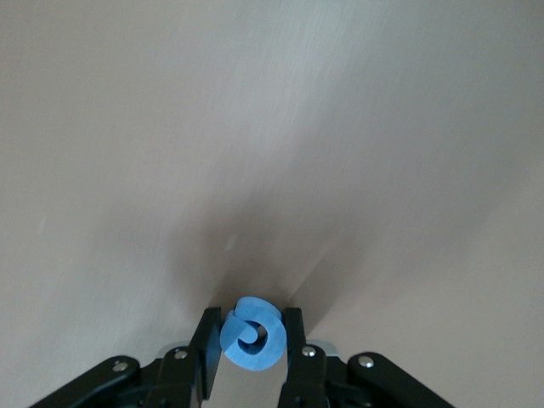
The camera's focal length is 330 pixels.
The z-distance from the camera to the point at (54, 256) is 15 centimeters.
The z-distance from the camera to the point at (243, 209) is 15 centimeters.
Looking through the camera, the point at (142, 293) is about 16 centimeters away.
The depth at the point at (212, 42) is 15 centimeters.
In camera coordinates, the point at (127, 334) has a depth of 16 centimeters.
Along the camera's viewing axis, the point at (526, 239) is 16 centimeters out.
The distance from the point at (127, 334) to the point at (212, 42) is 14 centimeters.
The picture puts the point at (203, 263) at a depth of 16 centimeters.
